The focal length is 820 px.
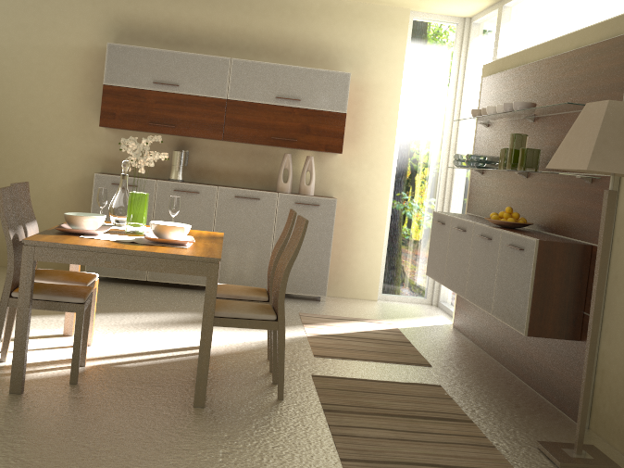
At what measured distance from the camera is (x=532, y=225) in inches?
226

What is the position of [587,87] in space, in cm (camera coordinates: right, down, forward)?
(171, -91, 504)

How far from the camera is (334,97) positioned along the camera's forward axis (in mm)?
7880

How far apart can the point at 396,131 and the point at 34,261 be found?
4.93 meters

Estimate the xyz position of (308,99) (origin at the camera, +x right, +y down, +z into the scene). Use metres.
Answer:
(-0.03, -1.29, 7.86)

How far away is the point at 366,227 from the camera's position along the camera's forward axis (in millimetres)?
8379

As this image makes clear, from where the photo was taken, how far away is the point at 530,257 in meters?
4.81

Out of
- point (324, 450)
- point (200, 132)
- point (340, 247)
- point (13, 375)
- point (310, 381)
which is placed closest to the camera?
point (324, 450)

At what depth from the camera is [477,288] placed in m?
5.75

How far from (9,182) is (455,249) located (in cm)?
440

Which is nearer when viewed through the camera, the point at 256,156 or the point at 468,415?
the point at 468,415

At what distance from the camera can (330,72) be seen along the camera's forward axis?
7.85 m

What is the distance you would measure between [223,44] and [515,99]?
3.11 meters

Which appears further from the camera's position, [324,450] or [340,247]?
[340,247]

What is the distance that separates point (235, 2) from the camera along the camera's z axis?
804 cm

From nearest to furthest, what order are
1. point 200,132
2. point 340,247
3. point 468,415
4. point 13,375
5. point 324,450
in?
point 324,450, point 13,375, point 468,415, point 200,132, point 340,247

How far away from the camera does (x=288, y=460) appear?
3.72 metres

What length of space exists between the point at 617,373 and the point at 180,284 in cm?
480

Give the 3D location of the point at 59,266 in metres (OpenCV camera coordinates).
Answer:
(-2.47, 0.32, 8.12)

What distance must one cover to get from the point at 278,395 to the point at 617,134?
2.27 metres

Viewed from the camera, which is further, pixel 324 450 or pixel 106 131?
pixel 106 131

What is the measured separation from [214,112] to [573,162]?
14.8 feet

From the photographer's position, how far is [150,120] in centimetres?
774
